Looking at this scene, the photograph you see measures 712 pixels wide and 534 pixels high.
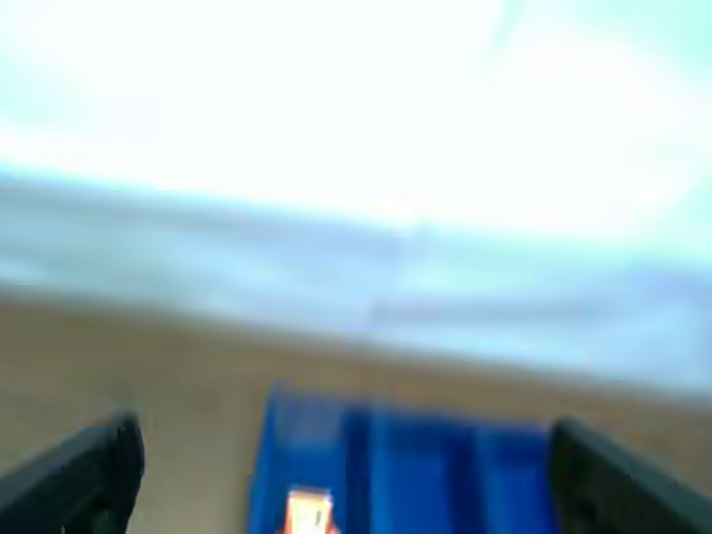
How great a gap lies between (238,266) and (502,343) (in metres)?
0.318

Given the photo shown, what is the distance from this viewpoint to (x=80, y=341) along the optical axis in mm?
488

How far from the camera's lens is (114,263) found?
1.669 feet

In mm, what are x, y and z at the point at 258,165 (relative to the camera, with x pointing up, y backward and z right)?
(90, -423, -86)

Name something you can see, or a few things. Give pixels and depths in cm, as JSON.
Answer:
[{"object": "tray", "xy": [405, 475], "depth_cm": 48.4}]

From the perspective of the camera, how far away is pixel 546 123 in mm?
388

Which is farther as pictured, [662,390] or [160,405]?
[662,390]

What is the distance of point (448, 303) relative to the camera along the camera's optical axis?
52.4cm

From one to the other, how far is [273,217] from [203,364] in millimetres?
182

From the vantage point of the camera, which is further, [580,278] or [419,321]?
[419,321]

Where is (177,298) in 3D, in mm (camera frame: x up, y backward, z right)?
(-37, -544, -206)

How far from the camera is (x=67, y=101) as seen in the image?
1.271ft

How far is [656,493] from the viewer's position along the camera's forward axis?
2.57 inches

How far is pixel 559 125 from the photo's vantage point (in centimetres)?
38.8

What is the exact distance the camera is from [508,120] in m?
0.387

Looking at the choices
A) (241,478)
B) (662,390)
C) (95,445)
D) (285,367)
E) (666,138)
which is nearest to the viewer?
(95,445)

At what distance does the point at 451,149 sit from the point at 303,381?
0.294 m

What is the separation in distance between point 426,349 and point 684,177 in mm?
314
